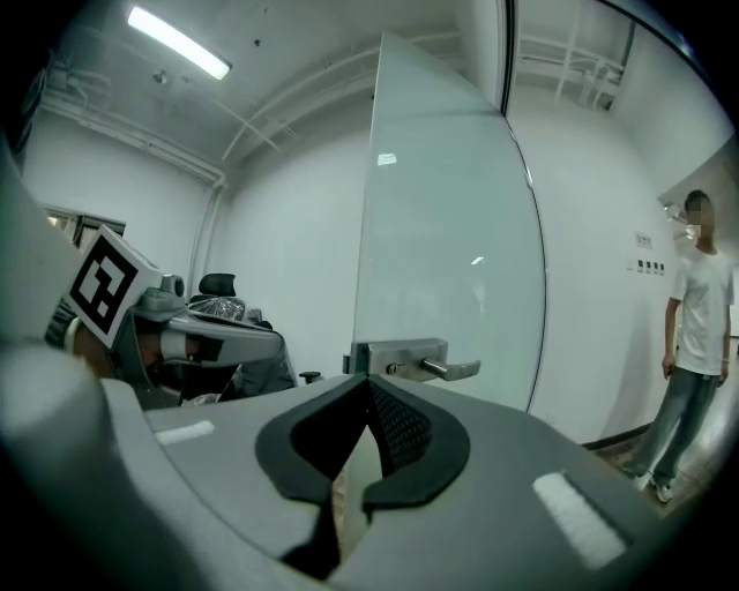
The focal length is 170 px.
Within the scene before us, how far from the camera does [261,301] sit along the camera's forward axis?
1425 mm

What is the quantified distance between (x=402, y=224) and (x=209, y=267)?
2.689 m

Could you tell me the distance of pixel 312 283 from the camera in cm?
126.0

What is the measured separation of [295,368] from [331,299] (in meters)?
0.646

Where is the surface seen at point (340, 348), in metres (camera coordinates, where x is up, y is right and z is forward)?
(-0.373, -0.209, 1.143)

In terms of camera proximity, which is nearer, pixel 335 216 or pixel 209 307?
pixel 209 307

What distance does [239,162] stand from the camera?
185.7cm

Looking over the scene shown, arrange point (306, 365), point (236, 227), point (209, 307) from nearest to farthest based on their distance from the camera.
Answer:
point (209, 307), point (306, 365), point (236, 227)

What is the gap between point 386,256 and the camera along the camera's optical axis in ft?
0.831

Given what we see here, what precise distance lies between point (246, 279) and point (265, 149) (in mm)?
1869

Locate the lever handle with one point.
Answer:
(427,364)

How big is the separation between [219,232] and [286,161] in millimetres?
1290

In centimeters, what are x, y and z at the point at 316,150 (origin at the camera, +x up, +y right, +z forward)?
(143.1, -53.9, 141.9)

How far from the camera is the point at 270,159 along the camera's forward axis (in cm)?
166.6

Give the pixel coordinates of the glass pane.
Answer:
[456,230]

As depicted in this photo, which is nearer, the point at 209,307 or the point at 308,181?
the point at 209,307

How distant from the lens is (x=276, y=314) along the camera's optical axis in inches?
53.27

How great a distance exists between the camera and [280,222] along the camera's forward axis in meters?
1.447

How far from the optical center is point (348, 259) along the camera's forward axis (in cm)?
118.3
